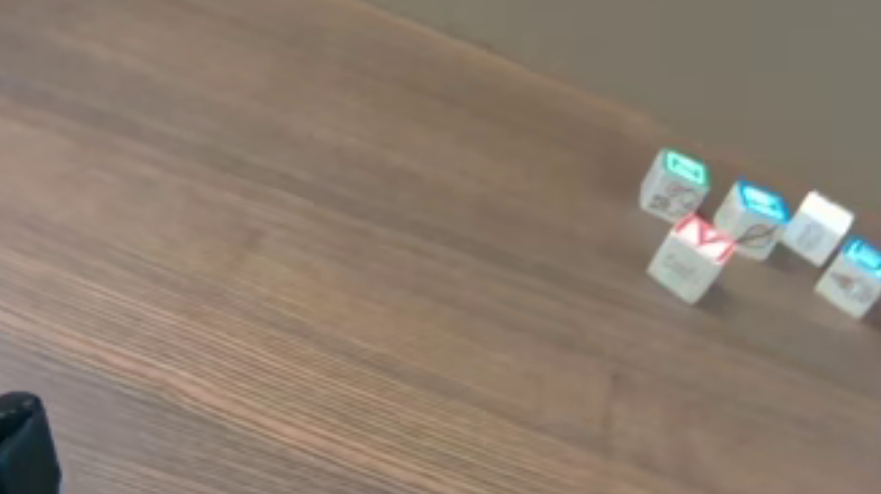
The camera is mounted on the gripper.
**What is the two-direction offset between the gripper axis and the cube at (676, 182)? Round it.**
right: 4 in, down: 7 in

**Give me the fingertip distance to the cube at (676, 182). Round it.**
17 in

